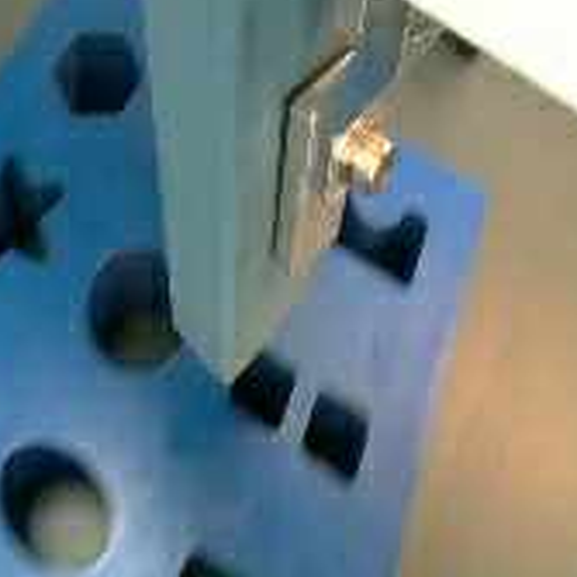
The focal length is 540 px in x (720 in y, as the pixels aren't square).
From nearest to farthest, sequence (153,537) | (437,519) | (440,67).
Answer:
(153,537) < (437,519) < (440,67)

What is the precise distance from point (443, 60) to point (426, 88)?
2.4cm

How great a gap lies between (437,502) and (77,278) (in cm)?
18.4

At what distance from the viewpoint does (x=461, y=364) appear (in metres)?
0.29

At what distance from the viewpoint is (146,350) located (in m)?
0.26

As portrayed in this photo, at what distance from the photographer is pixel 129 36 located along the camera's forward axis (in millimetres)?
265

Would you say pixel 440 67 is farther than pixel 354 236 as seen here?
Yes

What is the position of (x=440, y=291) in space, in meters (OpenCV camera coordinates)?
(0.066, 0.001, 0.247)

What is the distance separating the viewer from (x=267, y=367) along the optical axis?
0.753 ft

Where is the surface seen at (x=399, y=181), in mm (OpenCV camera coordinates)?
(51, -38, 264)

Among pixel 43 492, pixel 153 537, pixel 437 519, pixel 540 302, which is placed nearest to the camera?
pixel 153 537

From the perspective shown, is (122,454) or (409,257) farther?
(409,257)

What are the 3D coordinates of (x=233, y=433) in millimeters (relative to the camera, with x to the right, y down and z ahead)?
(-22, 42, 208)

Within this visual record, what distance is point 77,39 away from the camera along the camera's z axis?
0.858ft

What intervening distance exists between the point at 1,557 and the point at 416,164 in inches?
8.60

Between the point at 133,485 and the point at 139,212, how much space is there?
89 mm

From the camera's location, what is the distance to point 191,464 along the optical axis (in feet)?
0.66

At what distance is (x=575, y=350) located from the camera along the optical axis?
31.0 centimetres

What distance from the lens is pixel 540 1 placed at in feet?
0.24

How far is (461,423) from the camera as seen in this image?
28.3 centimetres

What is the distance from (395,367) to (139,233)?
11.6 cm

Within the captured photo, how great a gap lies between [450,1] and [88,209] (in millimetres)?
186

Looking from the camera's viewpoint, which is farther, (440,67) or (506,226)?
(440,67)
